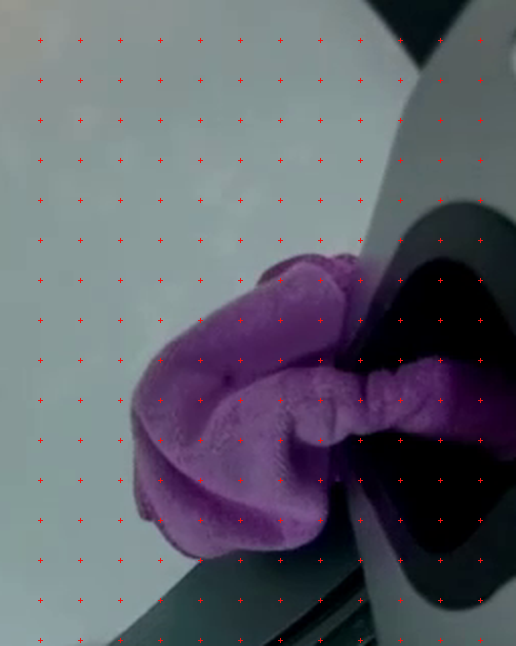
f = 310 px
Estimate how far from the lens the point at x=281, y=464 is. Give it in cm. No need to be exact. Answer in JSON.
{"answer_cm": 8}
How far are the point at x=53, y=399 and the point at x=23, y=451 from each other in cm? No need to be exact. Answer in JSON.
{"answer_cm": 3}
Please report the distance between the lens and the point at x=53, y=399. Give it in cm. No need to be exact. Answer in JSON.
{"answer_cm": 10}
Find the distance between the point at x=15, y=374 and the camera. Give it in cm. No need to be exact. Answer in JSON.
{"answer_cm": 10}
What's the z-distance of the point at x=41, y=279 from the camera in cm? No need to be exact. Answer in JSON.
{"answer_cm": 11}
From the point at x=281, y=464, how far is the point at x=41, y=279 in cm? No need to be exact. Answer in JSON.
{"answer_cm": 11}
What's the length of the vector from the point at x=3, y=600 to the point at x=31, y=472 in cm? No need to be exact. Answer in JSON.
{"answer_cm": 10}
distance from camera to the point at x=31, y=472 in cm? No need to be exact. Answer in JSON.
{"answer_cm": 10}
